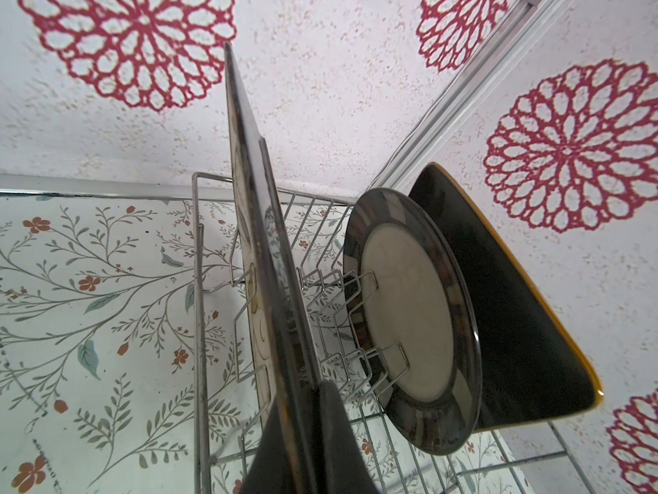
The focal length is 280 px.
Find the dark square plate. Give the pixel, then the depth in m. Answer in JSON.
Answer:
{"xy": [515, 308], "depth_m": 0.209}

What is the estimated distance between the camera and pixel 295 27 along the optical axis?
0.990 feet

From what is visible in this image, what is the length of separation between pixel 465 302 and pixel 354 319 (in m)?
0.210

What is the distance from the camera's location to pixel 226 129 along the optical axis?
361 mm

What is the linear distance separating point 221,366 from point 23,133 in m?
0.302

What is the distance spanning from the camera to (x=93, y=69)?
247mm

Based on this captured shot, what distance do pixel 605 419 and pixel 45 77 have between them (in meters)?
0.745

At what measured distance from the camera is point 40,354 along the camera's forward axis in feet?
0.659

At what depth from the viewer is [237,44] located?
0.289 m

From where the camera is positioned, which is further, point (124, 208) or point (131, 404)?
point (124, 208)

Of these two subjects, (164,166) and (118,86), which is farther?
(164,166)

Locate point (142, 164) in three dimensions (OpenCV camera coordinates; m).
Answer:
(-0.245, -0.101, 0.341)

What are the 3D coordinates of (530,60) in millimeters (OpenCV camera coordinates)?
(300, -261, 430)

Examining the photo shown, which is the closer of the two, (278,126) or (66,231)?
(66,231)

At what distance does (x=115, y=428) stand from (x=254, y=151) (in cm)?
23.7

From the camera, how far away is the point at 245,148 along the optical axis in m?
0.098

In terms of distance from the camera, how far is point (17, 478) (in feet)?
0.543

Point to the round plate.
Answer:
(408,308)

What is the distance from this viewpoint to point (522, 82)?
43.9 centimetres
